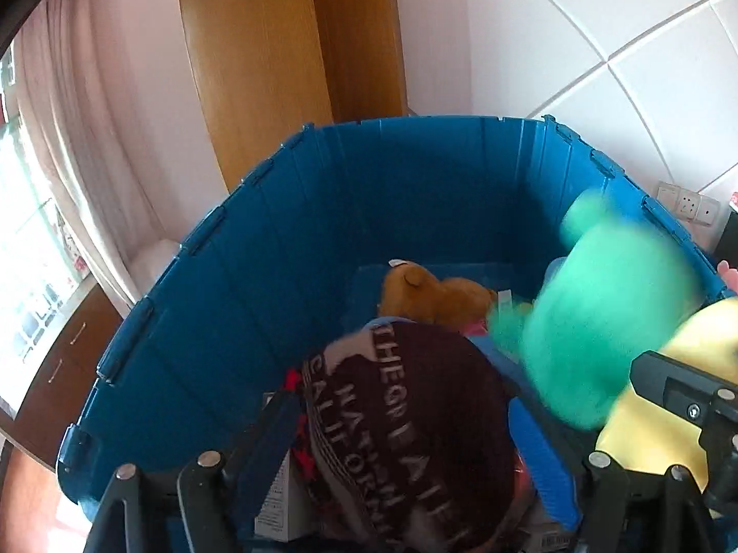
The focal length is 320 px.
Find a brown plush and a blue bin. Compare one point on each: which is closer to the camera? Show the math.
Brown plush: at (452, 304), depth ~ 42.1 cm
Blue bin: at (283, 269), depth ~ 33.9 cm
Compare the depths: 33.9 < 42.1
Answer: blue bin
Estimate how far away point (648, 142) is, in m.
0.487
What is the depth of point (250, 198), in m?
0.280
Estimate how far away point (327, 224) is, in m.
0.472
